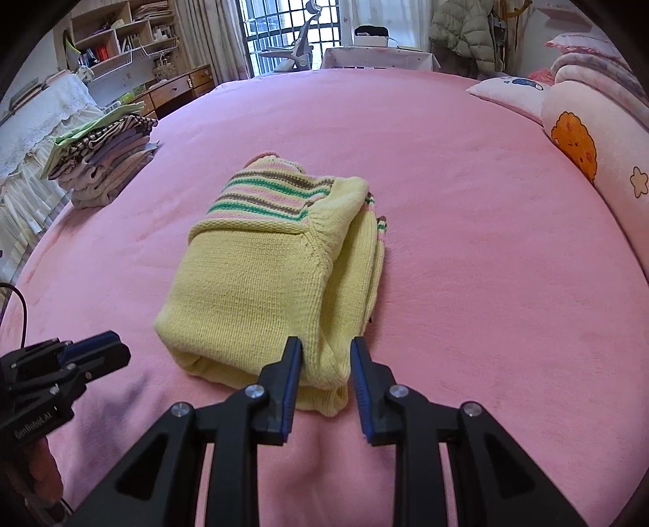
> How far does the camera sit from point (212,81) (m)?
approximately 1.576 metres
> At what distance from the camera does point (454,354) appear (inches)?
approximately 6.8 inches
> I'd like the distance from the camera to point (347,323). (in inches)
approximately 6.0 inches
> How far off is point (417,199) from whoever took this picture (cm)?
approximately 27.9 centimetres
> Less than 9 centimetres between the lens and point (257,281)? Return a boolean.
false
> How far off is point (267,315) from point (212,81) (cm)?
approximately 255.2 centimetres
